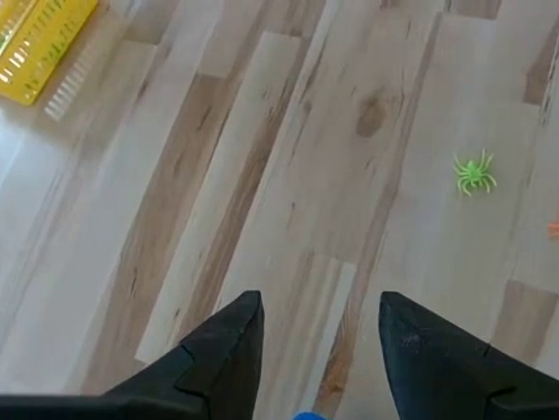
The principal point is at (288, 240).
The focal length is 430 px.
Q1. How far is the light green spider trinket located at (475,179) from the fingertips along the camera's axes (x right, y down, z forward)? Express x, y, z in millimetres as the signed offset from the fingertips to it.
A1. 119, -60, 180

